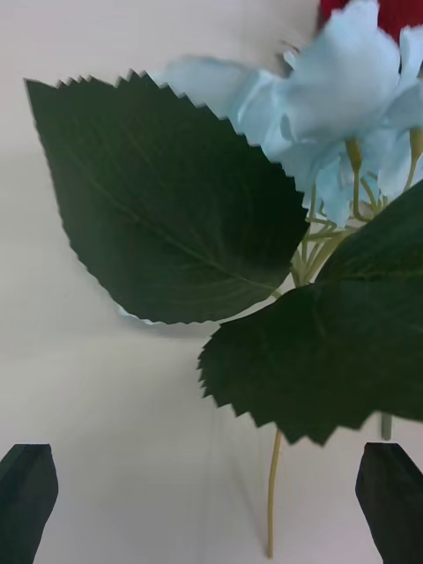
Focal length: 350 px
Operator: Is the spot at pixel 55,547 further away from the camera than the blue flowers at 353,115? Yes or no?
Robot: Yes
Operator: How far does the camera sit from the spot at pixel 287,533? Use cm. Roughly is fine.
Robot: 23 cm
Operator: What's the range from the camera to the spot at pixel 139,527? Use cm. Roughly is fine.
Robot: 19 cm
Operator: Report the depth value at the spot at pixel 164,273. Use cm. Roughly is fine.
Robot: 13 cm
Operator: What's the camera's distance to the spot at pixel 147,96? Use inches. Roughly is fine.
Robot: 4 in
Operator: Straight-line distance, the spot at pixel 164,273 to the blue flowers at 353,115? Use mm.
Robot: 76 mm
